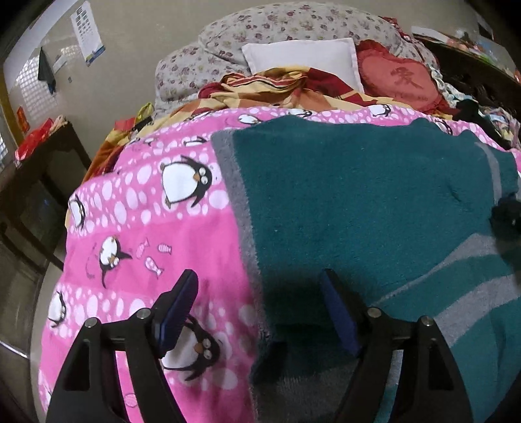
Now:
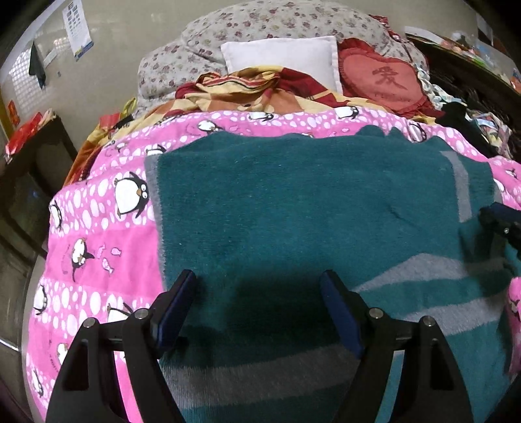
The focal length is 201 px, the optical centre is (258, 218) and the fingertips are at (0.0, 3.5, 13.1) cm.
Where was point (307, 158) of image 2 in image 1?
[382, 144]
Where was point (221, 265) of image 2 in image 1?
[323, 254]
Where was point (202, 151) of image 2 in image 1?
[277, 132]
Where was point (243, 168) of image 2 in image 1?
[326, 149]
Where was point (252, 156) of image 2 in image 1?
[331, 138]
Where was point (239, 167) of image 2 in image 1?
[322, 148]
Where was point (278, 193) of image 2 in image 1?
[364, 176]
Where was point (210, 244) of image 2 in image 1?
[309, 229]
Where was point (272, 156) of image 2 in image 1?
[351, 140]
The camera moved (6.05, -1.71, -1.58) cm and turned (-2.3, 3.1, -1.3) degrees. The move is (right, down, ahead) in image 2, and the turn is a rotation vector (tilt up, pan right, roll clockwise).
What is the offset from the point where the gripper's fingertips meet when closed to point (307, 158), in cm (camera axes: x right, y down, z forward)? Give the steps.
In image 1: (382, 144)
Lens distortion: too large to triangulate
Depth by eye ≈ 15.8 cm
Right of the camera ≈ 4.1 cm
Down from the camera ≈ -5.0 cm
Offset = (right, down, depth) − fingertips = (4.1, -5.0, 15.8) − (0.0, 3.5, 13.1) = (4.1, -8.5, 2.7) cm
Would the fingertips close on that exact spot? no
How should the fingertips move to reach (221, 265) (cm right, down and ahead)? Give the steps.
In image 1: (323, 254)
Lens distortion: small
Without the rotation = (323, 254) rotated by (2.3, -3.1, 1.3) degrees = (310, 247)
Parallax in x = 310 − 221 = 89 px
Pixels from centre = 310 − 258 = 52 px
Depth = (focal length × move right − pixels from centre × move ahead) / parallax = (201 × 6.05 − 52 × (-1.58)) / 89 = (1216.05 − (-82.16)) / 89 = 1298.21 / 89 = 14.6 cm
Right of the camera = (x − centre x) × depth / focal length = (221 − 258) × 14.6 / 201 = -2.7 cm
Down from the camera = (y − centre y) × depth / focal length = (265 − 218) × 14.6 / 201 = 3.4 cm
Offset = (right, down, depth) − fingertips = (-2.7, 3.4, 14.6) − (0.0, 3.5, 13.1) = (-2.7, -0.1, 1.5) cm
Would the fingertips close on that exact spot? no
